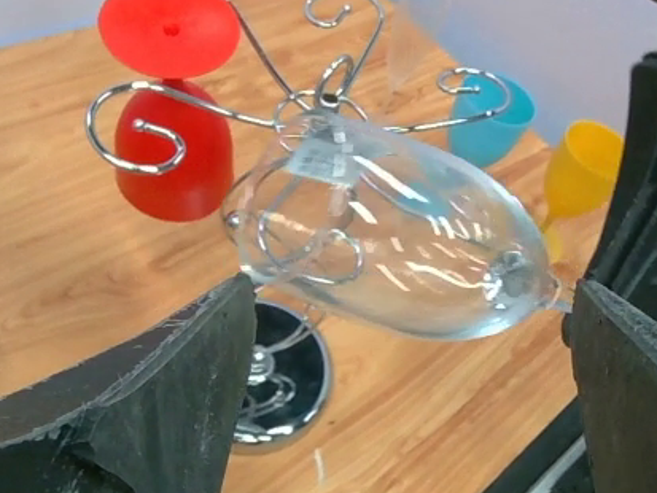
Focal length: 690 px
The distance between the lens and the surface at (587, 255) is 82.4 cm.
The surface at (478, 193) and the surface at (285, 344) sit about 42.0 cm from each other.
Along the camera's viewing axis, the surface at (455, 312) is 19.7 cm out.
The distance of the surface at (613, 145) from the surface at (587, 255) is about 16.6 cm.
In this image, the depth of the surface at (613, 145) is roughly 71.0 cm.
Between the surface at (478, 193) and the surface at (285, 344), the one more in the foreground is the surface at (478, 193).
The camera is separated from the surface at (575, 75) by 90.3 cm.
